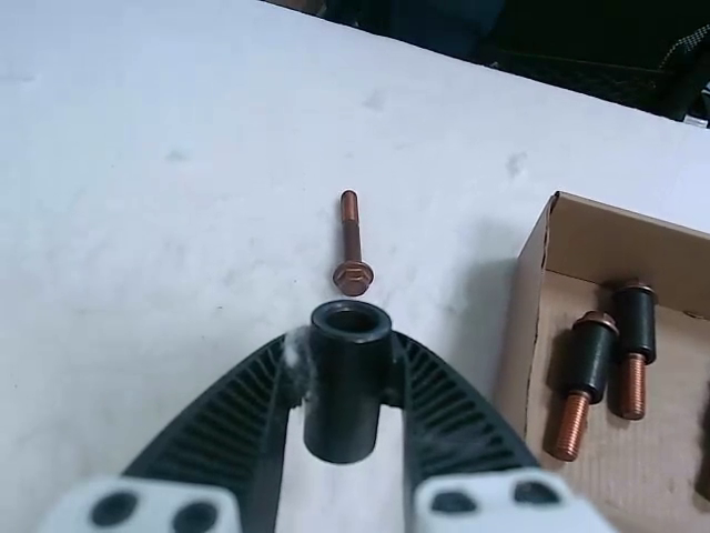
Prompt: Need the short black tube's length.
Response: around 1.6 inches

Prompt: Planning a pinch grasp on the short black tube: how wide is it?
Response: around 0.7 inches

